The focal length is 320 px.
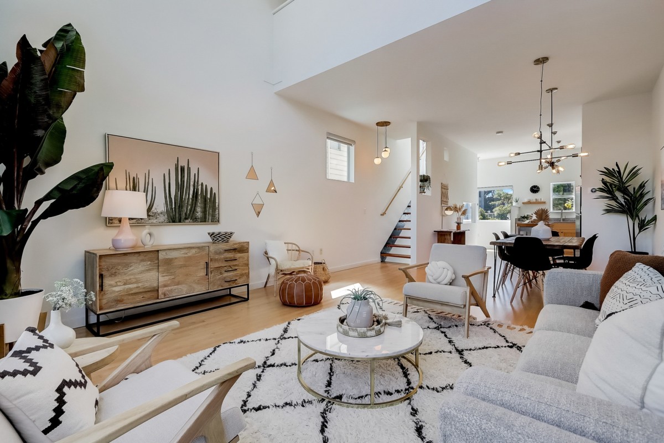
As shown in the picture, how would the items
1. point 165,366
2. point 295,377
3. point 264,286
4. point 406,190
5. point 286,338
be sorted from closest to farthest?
point 165,366, point 295,377, point 286,338, point 264,286, point 406,190

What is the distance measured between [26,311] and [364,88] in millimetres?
4661

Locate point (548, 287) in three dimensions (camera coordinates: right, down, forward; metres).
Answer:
(1.69, 0.52, 2.54)

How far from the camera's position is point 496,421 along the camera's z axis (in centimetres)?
84

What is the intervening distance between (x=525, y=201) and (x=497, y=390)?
11102 mm

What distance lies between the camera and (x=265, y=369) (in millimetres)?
2375

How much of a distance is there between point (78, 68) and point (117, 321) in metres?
2.48

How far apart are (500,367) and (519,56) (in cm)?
362

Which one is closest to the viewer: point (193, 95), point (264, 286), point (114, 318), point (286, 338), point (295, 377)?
point (295, 377)

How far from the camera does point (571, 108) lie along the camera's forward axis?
592 centimetres

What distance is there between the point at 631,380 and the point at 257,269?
180 inches

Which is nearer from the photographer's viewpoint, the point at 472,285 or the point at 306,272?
the point at 472,285

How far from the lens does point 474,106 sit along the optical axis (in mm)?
5773

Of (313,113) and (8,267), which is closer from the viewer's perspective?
(8,267)

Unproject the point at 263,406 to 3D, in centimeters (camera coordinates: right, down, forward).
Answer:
(-41, 110, 192)

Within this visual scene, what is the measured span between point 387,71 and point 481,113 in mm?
2768

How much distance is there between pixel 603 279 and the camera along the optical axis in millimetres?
2238

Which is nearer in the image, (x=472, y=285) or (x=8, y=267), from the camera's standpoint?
(x=8, y=267)

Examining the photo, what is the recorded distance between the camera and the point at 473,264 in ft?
11.1

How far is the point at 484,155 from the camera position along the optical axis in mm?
10633

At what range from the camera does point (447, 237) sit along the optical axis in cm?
760

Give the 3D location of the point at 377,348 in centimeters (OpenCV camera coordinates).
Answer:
(26, 74, 188)

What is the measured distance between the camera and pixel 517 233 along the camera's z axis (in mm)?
9242
